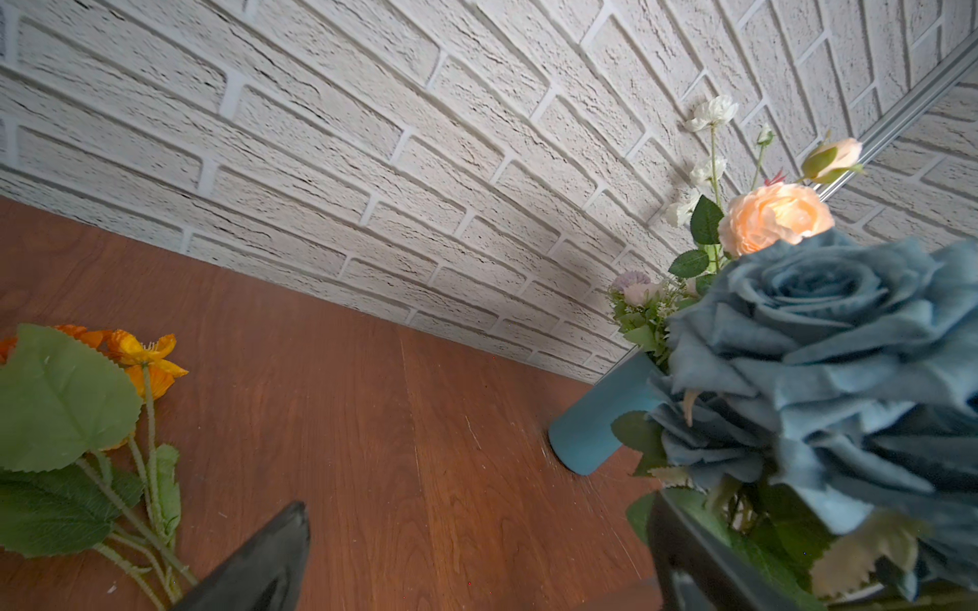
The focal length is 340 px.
Depth estimate for the orange flower at [138, 354], please. (in centimeters) No need to be exact. Tell me briefly.
Answer: Roughly 27 centimeters.
how far left-right is the orange flower at [138, 354] relative to the hand
(in centimeters) No need to be exact. Tell me briefly.
Answer: Just about 27 centimeters left.
